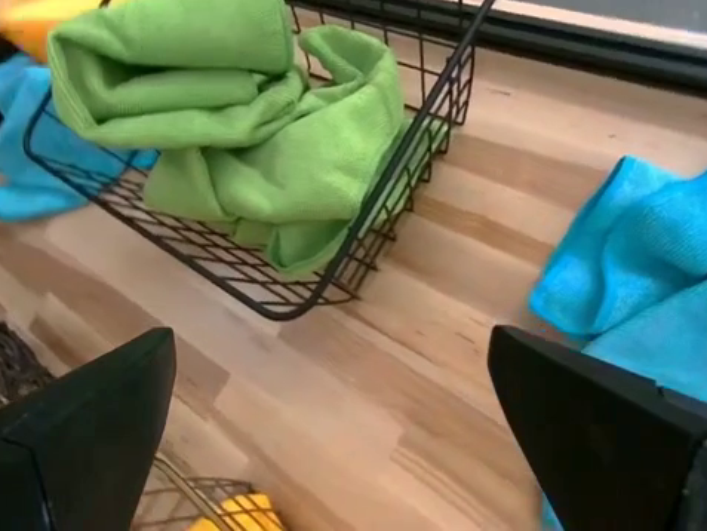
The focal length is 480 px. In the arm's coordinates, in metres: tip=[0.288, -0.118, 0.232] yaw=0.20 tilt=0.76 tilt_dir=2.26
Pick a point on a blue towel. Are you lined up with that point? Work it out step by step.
Blue towel: pixel (669, 279)
Where the gripper would land, going straight down: (461, 389)
Error right in the image ≈ 0.121 m
Error up in the image ≈ 0.056 m
Image right, in the arm's axes = (cos(yaw), sin(yaw)) = (cos(0.20), sin(0.20)) = (0.980, 0.199)
Image up, in the arm's axes = (-sin(yaw), cos(yaw)) = (-0.199, 0.980)
Move = error right × image right + error up × image up = 0.121 × (0.980, 0.199) + 0.056 × (-0.199, 0.980) = (0.107, 0.079) m
Target = tip + move = (0.288, -0.118) + (0.107, 0.079) = (0.395, -0.039) m
Length of the move = √(0.107² + 0.079²) = 0.133 m
Lined up (within 0.02 m)? 0.133 ≥ 0.02, so no
